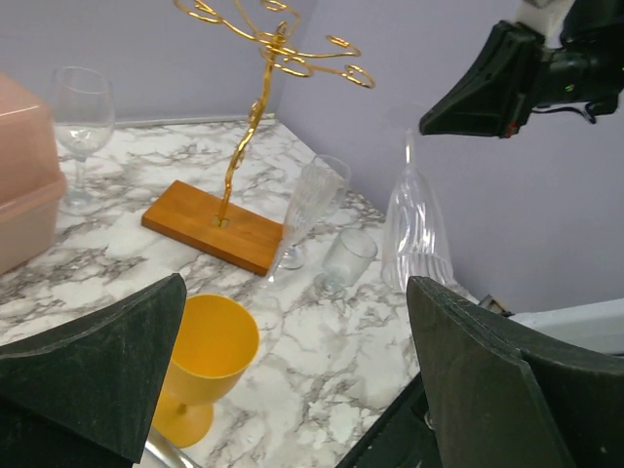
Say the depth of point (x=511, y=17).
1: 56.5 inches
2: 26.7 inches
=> 2
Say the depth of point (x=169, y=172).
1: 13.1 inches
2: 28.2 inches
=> 2
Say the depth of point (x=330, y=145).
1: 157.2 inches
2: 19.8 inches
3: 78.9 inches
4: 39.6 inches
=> 4
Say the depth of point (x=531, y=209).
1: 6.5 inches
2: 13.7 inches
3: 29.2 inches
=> 3
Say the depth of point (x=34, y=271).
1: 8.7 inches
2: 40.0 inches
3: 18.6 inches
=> 3
